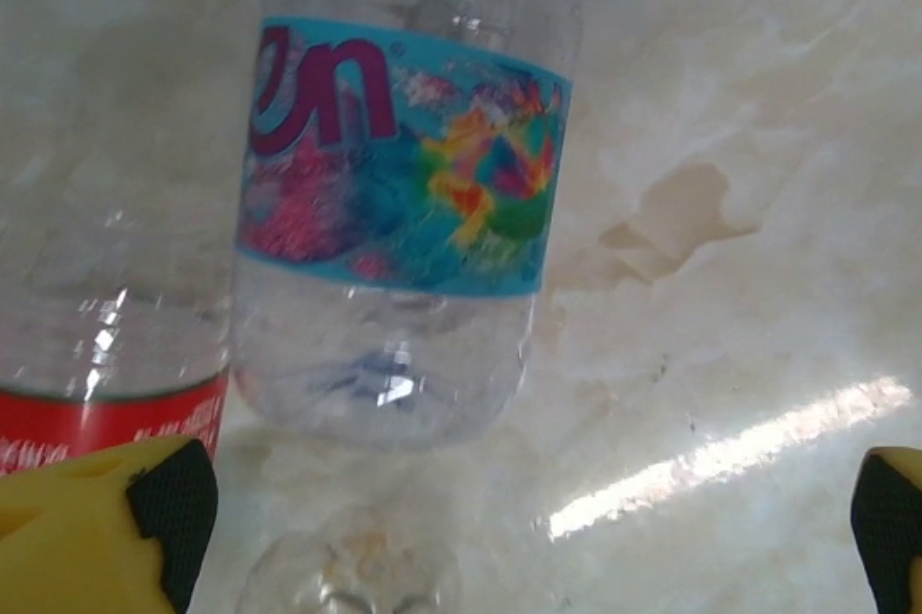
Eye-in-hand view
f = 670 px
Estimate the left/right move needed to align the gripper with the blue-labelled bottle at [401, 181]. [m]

Estimate: 0.024 metres to the left.

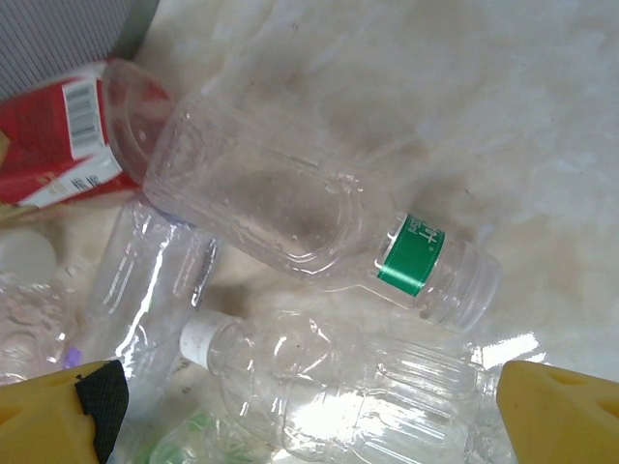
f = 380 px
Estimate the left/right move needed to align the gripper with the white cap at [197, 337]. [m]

Estimate: 0.060 metres to the left.

